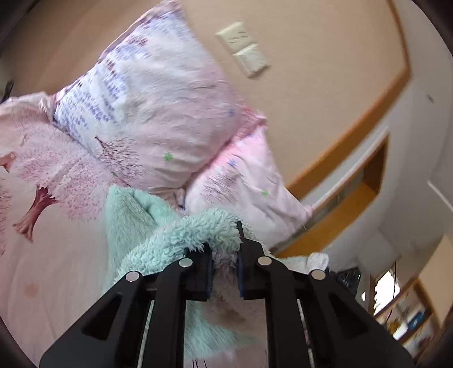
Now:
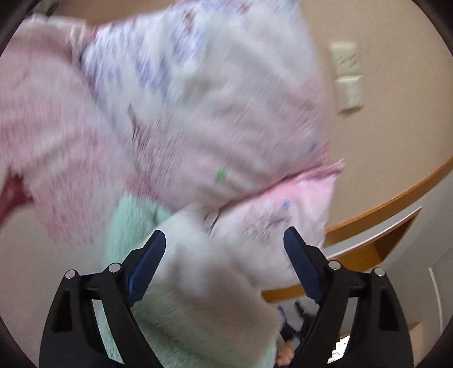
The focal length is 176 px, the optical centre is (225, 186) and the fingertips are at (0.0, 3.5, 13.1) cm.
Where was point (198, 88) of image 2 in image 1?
[132, 107]
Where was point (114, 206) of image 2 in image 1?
[105, 196]
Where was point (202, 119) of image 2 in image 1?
[141, 126]
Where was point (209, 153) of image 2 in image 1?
[154, 145]
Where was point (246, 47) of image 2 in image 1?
[152, 68]
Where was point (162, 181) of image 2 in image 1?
[131, 174]
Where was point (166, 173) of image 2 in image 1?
[131, 168]
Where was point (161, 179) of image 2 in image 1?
[130, 173]
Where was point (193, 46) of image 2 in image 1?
[119, 82]
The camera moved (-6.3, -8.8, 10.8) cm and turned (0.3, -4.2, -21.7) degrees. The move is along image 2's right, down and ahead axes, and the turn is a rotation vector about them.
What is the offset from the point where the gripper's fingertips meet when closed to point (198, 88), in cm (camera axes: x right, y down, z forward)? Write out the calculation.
In image 1: (132, 107)
Lens distortion: too large to triangulate
Estimated depth ≈ 20.7 cm
Right of the camera ≈ -3.6 cm
Down from the camera ≈ -13.1 cm
Offset = (right, down, depth) − fingertips = (-3.6, -13.1, 20.7) − (0.0, 3.5, 13.1) = (-3.6, -16.6, 7.6) cm
Between the fingers? no
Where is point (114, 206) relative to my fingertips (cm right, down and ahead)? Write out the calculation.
In image 1: (105, 196)
Lens distortion: too large to triangulate
Estimated depth ≈ 19.2 cm
Right of the camera ≈ -14.3 cm
Down from the camera ≈ 2.6 cm
Offset = (right, down, depth) − fingertips = (-14.3, 2.6, 19.2) − (0.0, 3.5, 13.1) = (-14.3, -0.9, 6.1) cm
Between the fingers? no
